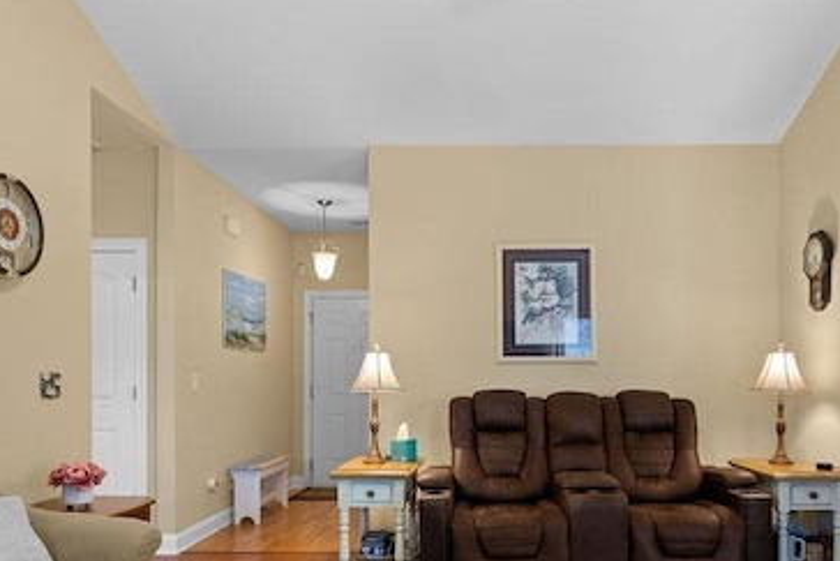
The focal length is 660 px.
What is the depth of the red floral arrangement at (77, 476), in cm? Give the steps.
Endpoints: (48, 474), (107, 473)
Physical span: about 25.7 cm
Apparent span = sqrt((107 - 48)^2 + (474 - 473)^2) = 59 px
Distance from the camera = focal length * physical span / apparent span = 660 * 25.7 / 59 = 287.5 cm
